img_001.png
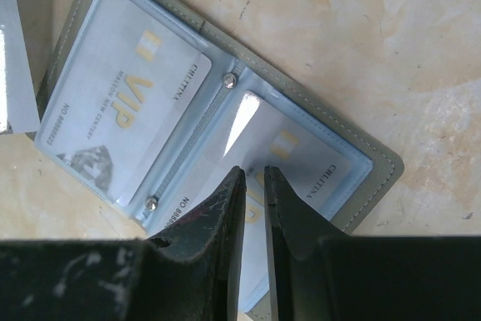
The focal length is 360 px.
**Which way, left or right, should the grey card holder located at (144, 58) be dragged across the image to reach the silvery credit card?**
right

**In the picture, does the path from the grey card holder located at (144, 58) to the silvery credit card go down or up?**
down

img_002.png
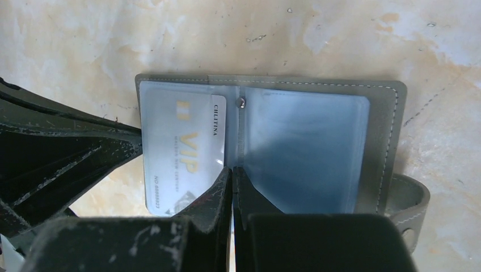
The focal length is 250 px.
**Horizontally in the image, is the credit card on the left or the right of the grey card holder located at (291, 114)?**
left

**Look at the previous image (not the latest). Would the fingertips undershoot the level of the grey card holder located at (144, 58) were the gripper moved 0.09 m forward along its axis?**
no

